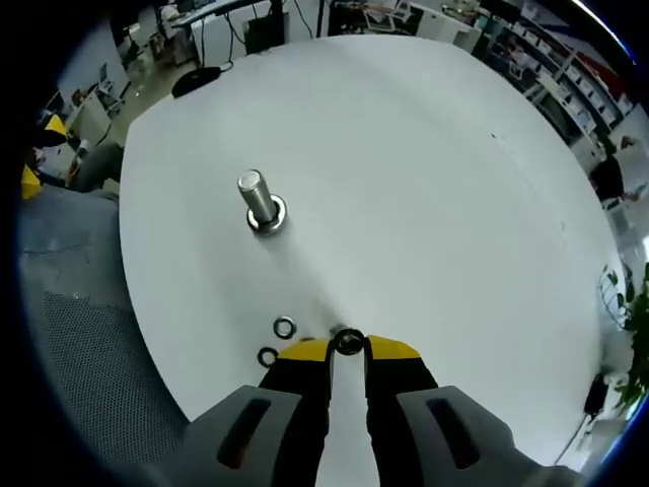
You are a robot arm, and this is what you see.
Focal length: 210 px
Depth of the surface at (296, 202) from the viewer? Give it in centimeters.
19.9 cm.
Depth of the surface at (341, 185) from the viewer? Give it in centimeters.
20.9 cm.
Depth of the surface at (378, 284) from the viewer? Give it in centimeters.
18.1 cm.
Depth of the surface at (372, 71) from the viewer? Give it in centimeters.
30.2 cm.
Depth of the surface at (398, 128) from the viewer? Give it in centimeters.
24.7 cm.
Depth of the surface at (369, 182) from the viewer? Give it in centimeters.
21.3 cm.
